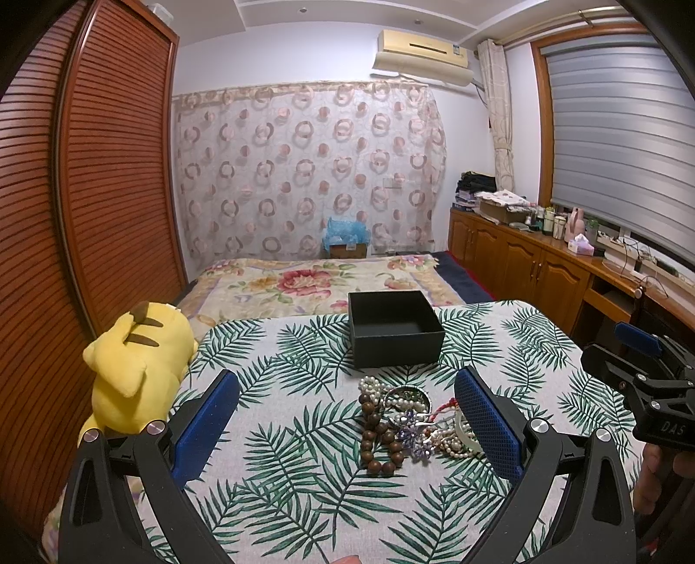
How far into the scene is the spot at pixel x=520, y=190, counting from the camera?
About 5.8 feet.
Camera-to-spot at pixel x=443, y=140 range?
About 6.4 feet.
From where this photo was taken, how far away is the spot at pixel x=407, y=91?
About 5.7 feet.
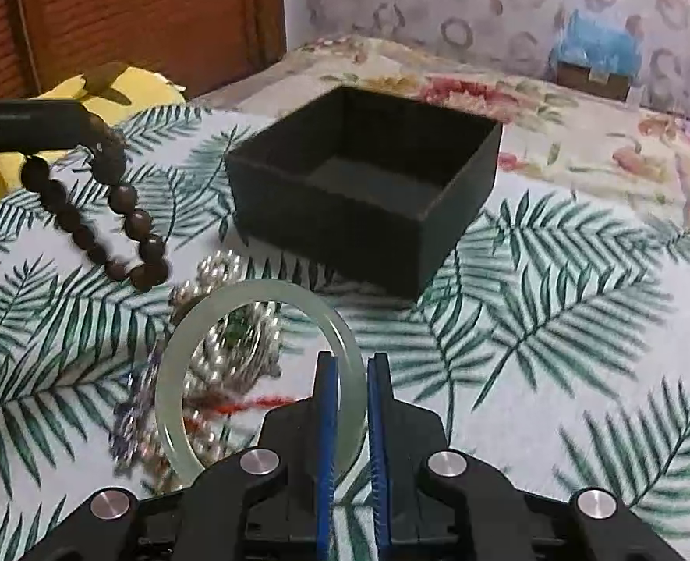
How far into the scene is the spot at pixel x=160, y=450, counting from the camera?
About 0.6 feet.
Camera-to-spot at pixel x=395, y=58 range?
About 4.4 feet.
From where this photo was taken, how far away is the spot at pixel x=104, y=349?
About 0.8 feet.
